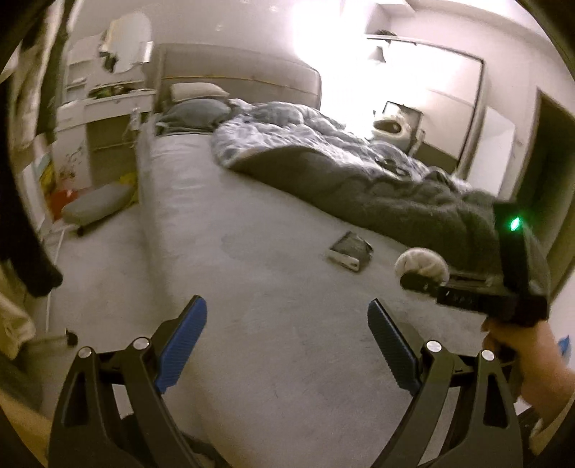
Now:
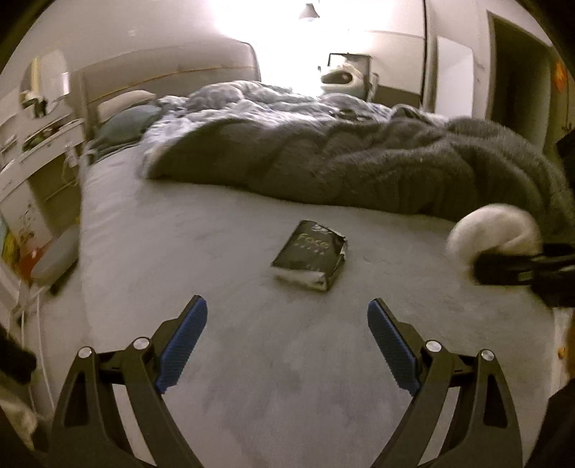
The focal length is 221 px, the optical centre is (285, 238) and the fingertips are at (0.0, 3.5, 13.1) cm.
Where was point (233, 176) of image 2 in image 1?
[304, 191]
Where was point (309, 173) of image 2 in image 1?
[358, 204]
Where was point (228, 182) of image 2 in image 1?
[297, 193]
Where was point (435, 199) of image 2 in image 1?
[436, 243]
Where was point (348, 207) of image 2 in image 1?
[378, 233]
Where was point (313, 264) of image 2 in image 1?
[353, 254]
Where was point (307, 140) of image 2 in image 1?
[361, 181]
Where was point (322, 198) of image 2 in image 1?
[362, 223]
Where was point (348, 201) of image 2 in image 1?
[379, 229]
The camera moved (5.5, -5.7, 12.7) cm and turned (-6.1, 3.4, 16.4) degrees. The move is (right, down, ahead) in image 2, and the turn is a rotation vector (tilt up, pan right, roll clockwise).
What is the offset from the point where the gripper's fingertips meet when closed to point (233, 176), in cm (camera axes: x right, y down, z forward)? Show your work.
Same point in image 1: (304, 191)
Lens distortion: small
Without the rotation = (304, 191) rotated by (6.1, -3.4, -16.4) degrees = (274, 164)
Shift in x = 274 - 233 = 41 px
Pixels from centre = 274 - 285 = -11 px
Depth = (focal length · move right - pixels from centre · move ahead) / shift = (221 · 5.5 - (-11) · 12.7) / 41 = (1215.5 - (-139.7)) / 41 = 1355.2 / 41 = 33.1 cm
Right of the camera ≈ -8.2 cm
Down from the camera ≈ -9.7 cm
From the fingertips = (right, down, depth) - fingertips = (-8.2, -9.7, 33.1) - (0.0, 3.5, 13.1) = (-8.2, -13.2, 20.0) cm
Between the fingers? no
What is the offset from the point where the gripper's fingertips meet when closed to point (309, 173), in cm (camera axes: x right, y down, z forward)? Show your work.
Same point in image 1: (358, 204)
Lens distortion: too large to triangulate
Depth by eye ≈ 28.1 cm
Right of the camera ≈ 3.2 cm
Down from the camera ≈ -8.5 cm
From the fingertips = (right, down, depth) - fingertips = (3.2, -8.5, 28.1) - (0.0, 3.5, 13.1) = (3.2, -12.0, 15.0) cm
Between the fingers? no
